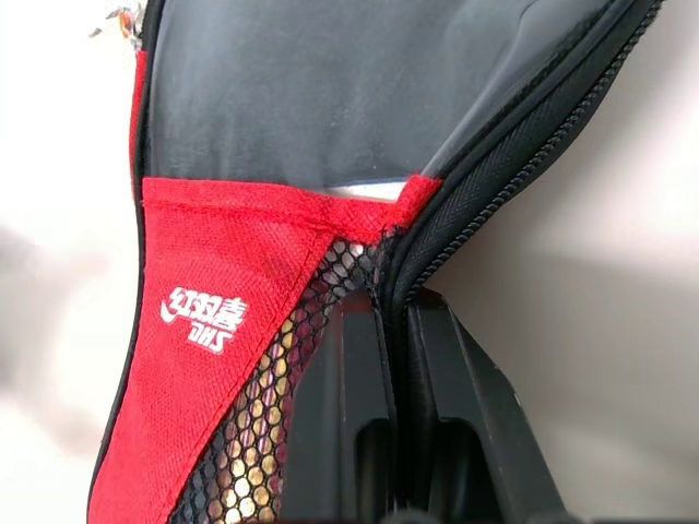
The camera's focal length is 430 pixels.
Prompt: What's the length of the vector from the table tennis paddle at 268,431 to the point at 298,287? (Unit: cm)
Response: 3.4

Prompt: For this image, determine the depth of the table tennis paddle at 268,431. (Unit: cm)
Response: 9.8

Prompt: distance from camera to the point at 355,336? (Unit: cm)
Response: 7.3

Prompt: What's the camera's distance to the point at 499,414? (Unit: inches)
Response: 2.4

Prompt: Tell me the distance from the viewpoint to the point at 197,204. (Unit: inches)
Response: 5.1

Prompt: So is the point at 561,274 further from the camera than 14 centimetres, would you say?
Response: no

